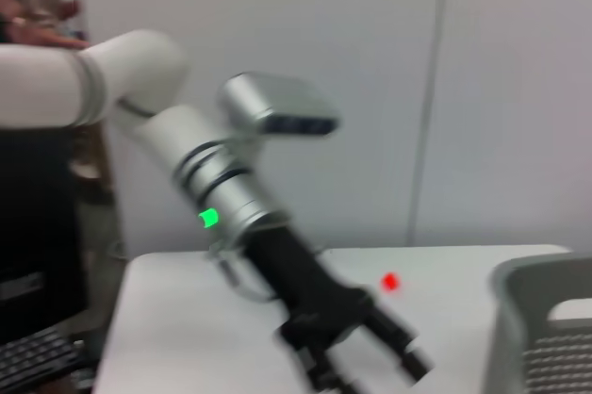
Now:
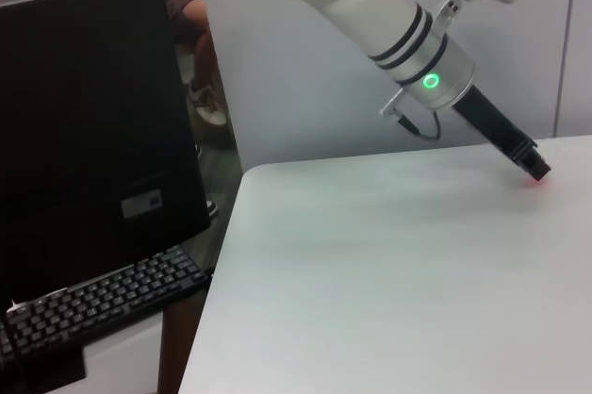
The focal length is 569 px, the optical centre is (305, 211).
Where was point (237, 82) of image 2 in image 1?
[131, 172]
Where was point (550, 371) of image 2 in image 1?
out of view
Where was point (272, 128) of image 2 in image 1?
[163, 216]
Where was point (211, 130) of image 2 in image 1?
[82, 183]
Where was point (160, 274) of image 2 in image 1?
[30, 354]
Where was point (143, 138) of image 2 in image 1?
[30, 222]
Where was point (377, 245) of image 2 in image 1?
[260, 341]
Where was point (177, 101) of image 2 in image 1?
[69, 188]
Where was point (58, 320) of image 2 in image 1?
out of view
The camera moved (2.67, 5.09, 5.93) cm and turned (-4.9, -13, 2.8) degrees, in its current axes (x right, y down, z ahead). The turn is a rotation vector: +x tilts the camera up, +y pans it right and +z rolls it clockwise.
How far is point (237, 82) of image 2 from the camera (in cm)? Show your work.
Same point in image 1: (131, 172)
Lens distortion: small
Corrected for the turn = (131, 172) rotated by (4.9, 13, -2.8) degrees = (262, 130)
Parallax in y = 130 − 82 = 48 px
Pixels from centre = 130 − 211 = -81 px
Depth = (focal length × move down − pixels from centre × move ahead) ÷ parallax = (569 × 5.09 − (-81) × 5.93) ÷ 48 = (2896.21 − (-480.33)) ÷ 48 = 3376.54 ÷ 48 = 70.3 cm
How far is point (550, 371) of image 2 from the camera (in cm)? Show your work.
Same point in image 1: out of view, so can't triangulate
Estimated depth ≈ 40.3 cm
